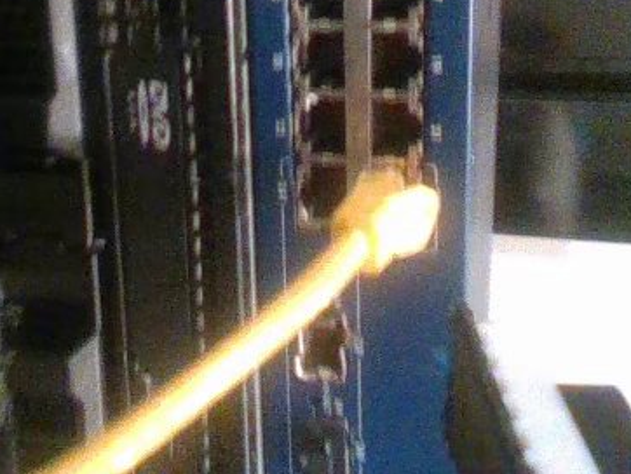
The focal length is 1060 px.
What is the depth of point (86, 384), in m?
0.229
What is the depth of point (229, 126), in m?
0.210
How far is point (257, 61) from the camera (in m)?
0.215
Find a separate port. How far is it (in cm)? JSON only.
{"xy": [319, 359], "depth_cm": 23.0}
